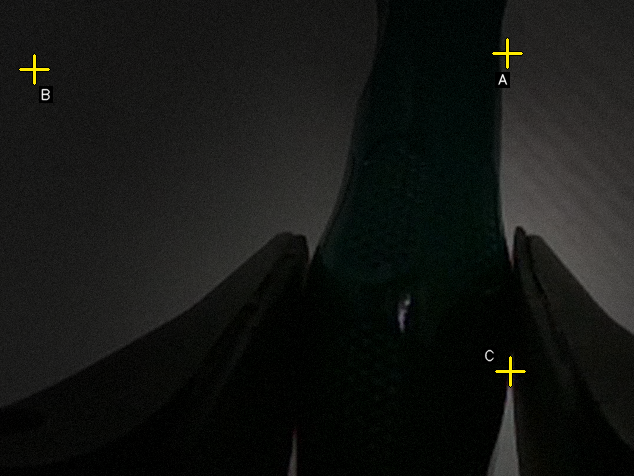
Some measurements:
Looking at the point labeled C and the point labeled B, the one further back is the point labeled B.
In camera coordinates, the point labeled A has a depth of 23.9 cm.
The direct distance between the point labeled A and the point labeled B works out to 12.6 cm.
